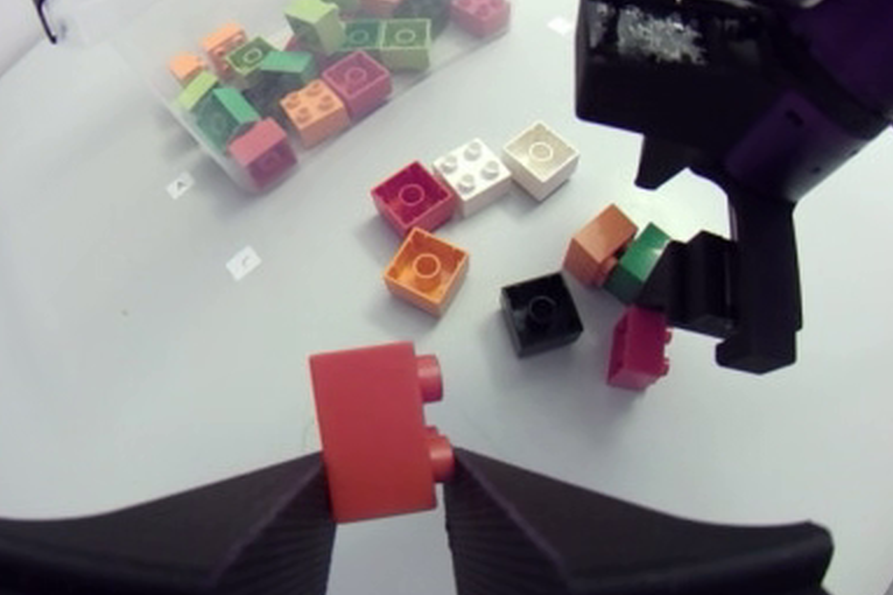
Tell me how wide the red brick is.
1.9 cm
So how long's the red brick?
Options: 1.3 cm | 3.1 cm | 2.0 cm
3.1 cm
